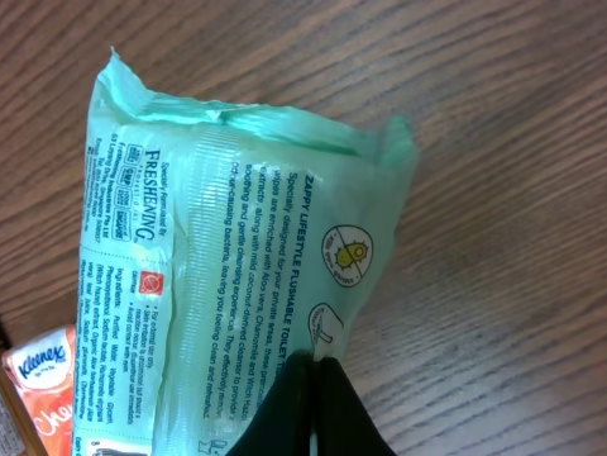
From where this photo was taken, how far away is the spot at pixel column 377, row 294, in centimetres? It's 19.5 cm away.
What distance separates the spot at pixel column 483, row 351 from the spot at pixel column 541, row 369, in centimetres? Roughly 2.7 cm.
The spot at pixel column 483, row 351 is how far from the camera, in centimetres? It's roughly 18.9 cm from the lens.
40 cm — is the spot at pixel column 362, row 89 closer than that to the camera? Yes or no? Yes
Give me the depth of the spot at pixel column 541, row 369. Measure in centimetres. About 18.5 cm from the camera.
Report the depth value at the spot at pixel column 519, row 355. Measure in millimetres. Approximately 186 mm.
